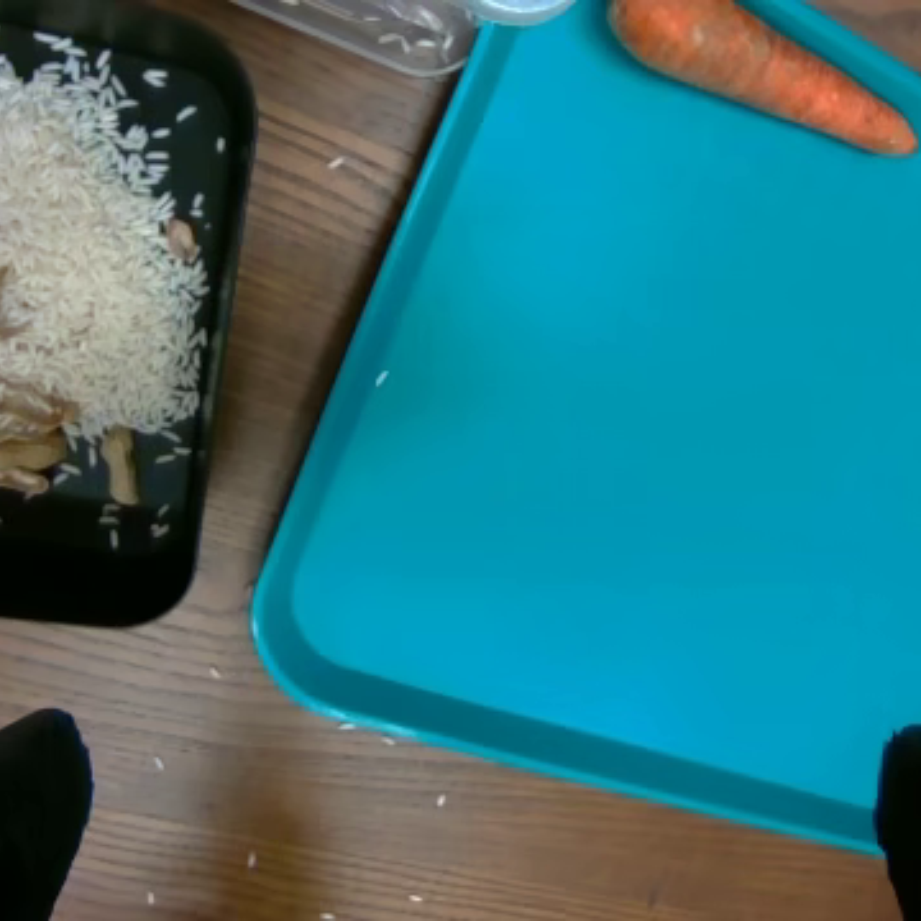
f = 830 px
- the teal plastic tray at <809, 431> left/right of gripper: right
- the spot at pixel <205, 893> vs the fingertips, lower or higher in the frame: lower
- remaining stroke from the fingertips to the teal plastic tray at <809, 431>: 24 cm
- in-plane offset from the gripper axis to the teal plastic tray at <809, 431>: 13 cm right; 7 cm down
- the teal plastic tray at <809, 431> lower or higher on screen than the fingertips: higher
